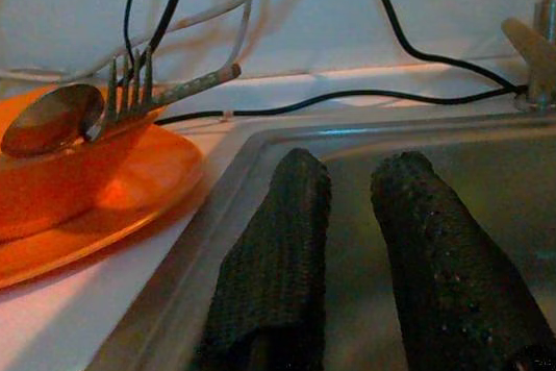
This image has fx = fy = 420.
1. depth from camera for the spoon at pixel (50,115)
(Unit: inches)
7.8
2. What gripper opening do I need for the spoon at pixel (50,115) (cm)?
2.6
